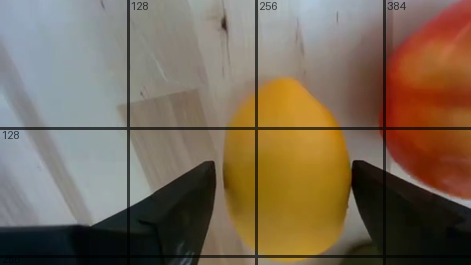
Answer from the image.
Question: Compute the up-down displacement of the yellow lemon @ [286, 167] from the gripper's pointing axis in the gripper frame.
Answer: Up by 12 millimeters.

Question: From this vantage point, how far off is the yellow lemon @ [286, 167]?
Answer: 88 millimeters.

